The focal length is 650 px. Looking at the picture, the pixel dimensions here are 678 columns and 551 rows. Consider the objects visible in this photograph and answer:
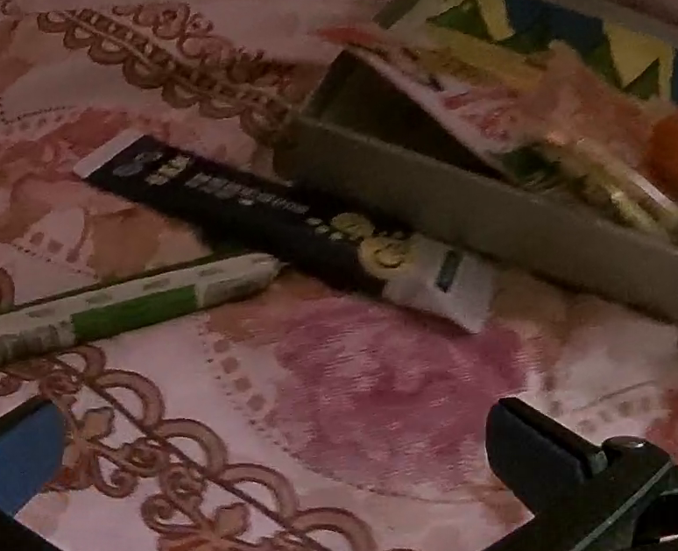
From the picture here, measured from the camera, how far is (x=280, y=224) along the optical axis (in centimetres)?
24.8

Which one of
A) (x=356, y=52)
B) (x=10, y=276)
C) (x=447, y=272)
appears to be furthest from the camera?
(x=356, y=52)

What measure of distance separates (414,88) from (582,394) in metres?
0.136

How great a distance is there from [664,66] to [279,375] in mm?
352

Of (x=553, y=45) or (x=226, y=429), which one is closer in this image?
(x=226, y=429)

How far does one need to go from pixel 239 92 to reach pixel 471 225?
13.4 centimetres

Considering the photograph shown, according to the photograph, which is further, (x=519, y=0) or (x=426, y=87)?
(x=519, y=0)

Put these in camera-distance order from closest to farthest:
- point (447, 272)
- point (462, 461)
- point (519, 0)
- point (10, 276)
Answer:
1. point (462, 461)
2. point (10, 276)
3. point (447, 272)
4. point (519, 0)

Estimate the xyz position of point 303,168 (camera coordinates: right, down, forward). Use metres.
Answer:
(-0.014, -0.043, 0.263)

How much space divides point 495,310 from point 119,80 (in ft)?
0.682

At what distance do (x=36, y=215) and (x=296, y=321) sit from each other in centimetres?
11.3

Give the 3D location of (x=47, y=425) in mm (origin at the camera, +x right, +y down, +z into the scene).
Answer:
(-54, 29, 111)

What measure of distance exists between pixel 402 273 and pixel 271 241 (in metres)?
0.051

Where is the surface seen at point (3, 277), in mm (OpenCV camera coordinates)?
(-122, 2, 216)

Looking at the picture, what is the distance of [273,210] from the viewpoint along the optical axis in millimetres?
254

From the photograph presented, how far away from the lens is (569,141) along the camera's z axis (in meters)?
0.233

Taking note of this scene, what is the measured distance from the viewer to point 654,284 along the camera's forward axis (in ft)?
0.756

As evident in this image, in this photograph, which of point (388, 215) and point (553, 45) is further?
point (553, 45)

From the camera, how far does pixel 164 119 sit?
29.5cm

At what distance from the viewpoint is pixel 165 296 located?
219 mm

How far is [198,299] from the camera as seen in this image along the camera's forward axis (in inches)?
8.86

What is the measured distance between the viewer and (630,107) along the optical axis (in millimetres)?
287

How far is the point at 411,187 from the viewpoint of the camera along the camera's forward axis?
0.813 ft
